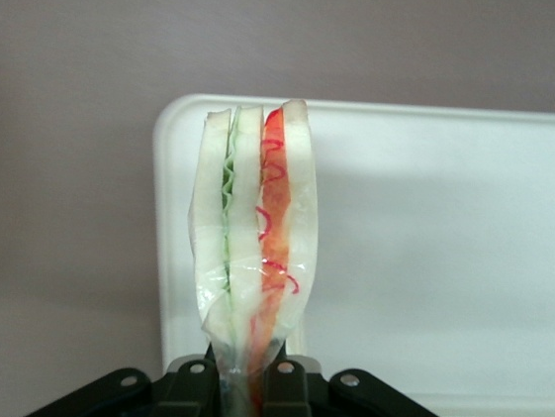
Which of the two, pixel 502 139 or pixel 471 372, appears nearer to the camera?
pixel 502 139

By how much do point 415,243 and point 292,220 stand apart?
19.8 cm

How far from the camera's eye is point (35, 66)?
26.9 centimetres

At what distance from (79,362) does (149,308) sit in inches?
3.26

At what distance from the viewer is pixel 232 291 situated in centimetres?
12.9

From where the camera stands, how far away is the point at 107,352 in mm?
327

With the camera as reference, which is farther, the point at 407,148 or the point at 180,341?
the point at 180,341

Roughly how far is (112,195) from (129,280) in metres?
0.071

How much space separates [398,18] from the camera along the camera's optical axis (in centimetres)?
26.3

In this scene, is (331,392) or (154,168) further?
(154,168)

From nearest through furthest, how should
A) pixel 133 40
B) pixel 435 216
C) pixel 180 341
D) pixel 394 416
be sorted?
pixel 394 416 → pixel 133 40 → pixel 435 216 → pixel 180 341

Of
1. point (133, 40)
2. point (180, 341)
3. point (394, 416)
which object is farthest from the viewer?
point (180, 341)

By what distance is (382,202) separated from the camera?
0.963 ft

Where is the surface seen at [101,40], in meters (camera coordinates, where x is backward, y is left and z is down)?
(-0.266, 0.121, -0.116)

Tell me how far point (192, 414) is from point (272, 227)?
0.212 feet

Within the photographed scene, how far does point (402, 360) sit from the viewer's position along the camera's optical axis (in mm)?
331

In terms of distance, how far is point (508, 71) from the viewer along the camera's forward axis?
0.272 metres

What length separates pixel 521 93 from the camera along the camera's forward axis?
276 mm

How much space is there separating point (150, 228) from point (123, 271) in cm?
4.5

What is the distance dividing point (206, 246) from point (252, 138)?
1.97 inches

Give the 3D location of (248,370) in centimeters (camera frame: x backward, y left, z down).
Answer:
(-12.3, 0.9, 5.2)

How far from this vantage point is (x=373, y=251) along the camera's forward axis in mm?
304

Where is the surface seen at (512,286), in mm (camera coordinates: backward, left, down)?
(-314, -196, 65)
